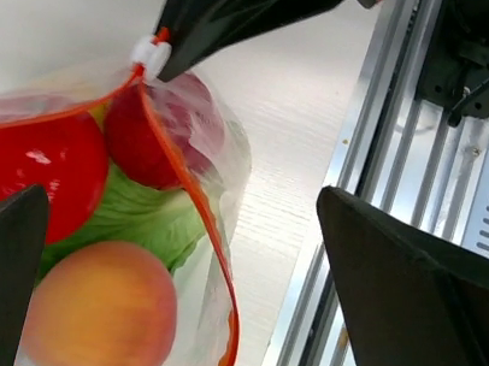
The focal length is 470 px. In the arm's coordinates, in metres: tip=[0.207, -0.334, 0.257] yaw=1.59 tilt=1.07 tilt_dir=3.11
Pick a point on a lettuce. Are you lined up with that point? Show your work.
Lettuce: at (159, 220)
Where the gripper would land, going straight down: (163, 216)
Gap right in the image: about -0.003 m
Gap up in the image: about -0.003 m
Image right, in the arm's axes = (cos(yaw), sin(yaw)) = (cos(1.59), sin(1.59)) = (-0.019, 1.000)
Image up, in the arm's axes = (-sin(yaw), cos(yaw)) = (-1.000, -0.019)
Move = gap right * image right + gap up * image up = -0.003 * (-0.019, 1.000) + (-0.003) * (-1.000, -0.019) = (0.003, -0.003) m
Target = tip + move = (0.207, -0.334) + (0.003, -0.003) = (0.210, -0.337) m
Length of the move = sqrt(0.003^2 + (-0.003)^2) = 0.004 m
Lined up (within 0.02 m)? 0.004 < 0.02, so yes
